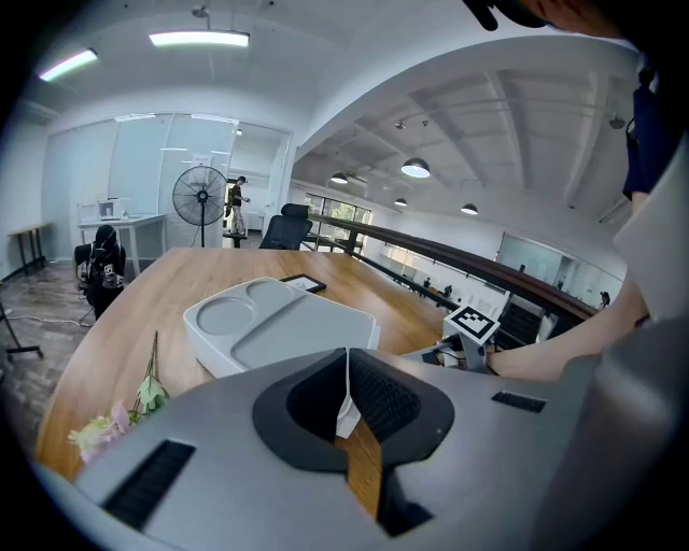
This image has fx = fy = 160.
Q: Could you estimate how far the spot at x=339, y=236 is from the camera?
A: The spot at x=339, y=236 is at a depth of 6.18 m.
Q: I want to know how far the spot at x=226, y=165 is from the camera.
A: The distance between the camera and the spot at x=226, y=165 comes out to 1.98 m.
Q: Estimate the camera's range to the spot at x=303, y=169.
A: From where the picture was taken, the spot at x=303, y=169 is about 5.14 m away.
Q: Please tell me the depth of the spot at x=325, y=154 as seen from the camera.
A: The spot at x=325, y=154 lies at roughly 5.11 m from the camera.
